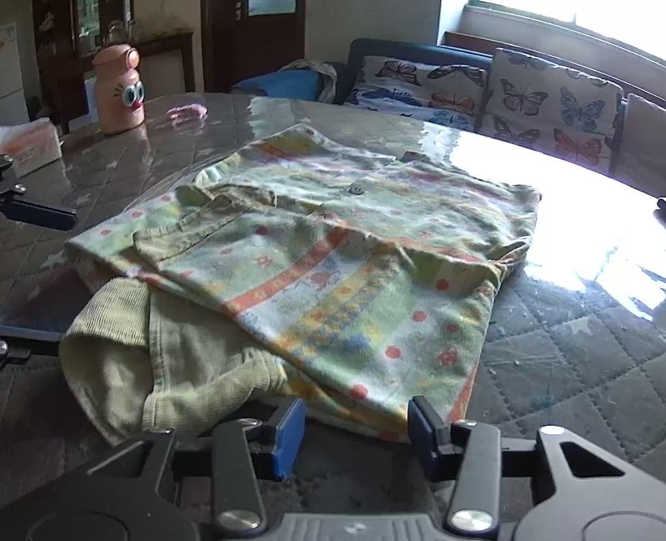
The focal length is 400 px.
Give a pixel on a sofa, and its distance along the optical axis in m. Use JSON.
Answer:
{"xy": [515, 95], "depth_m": 1.473}

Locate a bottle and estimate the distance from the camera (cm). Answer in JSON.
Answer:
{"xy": [118, 92], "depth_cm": 53.2}

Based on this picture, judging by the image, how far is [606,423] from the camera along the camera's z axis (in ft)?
0.549

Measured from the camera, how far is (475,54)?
163.5 cm

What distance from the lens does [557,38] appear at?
1827mm

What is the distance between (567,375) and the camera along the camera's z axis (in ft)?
0.643

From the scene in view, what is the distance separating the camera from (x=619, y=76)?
1.725 m

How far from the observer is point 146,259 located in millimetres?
255

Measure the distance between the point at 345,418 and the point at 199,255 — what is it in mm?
151

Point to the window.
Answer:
(622,9)

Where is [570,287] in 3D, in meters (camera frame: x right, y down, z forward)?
(0.180, 0.010, 0.263)

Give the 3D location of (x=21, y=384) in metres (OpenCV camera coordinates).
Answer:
(-0.193, 0.063, 0.180)

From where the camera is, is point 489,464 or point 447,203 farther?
point 447,203

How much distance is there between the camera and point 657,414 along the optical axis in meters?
0.167

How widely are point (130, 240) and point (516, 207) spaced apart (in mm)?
339

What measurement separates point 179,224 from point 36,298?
132 millimetres

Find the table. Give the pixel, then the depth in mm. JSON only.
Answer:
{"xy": [649, 366], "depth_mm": 198}

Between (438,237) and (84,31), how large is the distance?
208.09 inches

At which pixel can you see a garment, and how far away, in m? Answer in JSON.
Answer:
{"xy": [153, 361], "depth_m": 0.188}

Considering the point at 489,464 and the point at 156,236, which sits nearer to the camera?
the point at 489,464

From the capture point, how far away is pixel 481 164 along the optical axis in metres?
0.451

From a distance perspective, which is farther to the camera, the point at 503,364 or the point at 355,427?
the point at 503,364

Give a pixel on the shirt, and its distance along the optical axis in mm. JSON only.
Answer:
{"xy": [334, 260], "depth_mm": 260}
